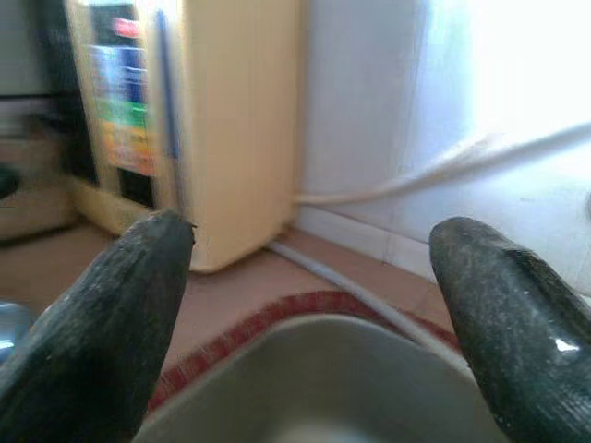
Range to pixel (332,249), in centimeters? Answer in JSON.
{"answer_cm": 41.1}

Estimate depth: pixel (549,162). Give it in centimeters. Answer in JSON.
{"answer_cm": 27.9}

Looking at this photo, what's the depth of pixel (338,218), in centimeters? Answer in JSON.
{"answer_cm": 41.7}

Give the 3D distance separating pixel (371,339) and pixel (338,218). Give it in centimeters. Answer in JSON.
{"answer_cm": 14.9}

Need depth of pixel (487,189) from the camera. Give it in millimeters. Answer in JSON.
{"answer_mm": 311}

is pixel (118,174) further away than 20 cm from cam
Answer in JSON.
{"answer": true}

